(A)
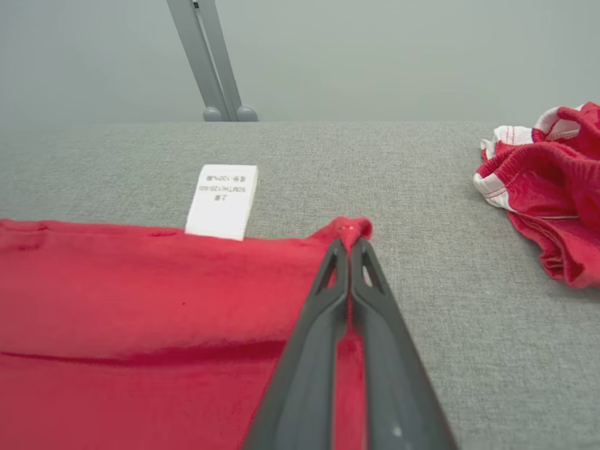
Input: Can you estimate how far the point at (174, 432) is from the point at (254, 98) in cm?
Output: 59.9
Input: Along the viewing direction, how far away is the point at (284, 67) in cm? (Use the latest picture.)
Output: 56.9
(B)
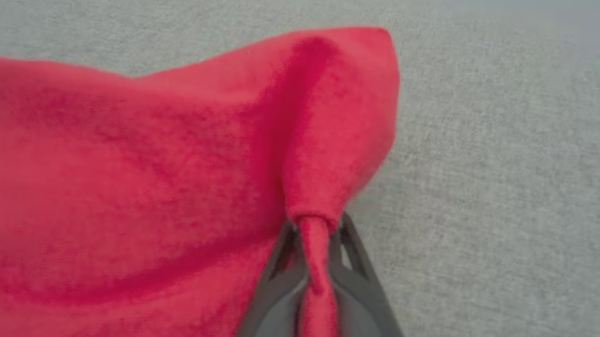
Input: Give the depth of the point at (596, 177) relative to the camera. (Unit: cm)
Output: 15.1
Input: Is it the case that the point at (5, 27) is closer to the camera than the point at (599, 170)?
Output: No.
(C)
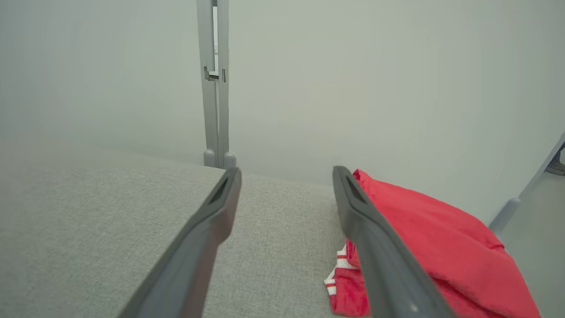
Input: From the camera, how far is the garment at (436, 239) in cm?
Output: 24.1
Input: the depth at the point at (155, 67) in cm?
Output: 64.9
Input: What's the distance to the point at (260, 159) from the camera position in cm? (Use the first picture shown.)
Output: 26.7
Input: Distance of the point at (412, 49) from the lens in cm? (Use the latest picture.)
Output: 55.5
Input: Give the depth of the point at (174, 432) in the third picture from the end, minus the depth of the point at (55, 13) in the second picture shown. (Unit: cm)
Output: -9.9
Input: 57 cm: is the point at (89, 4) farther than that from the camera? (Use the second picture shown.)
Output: No.
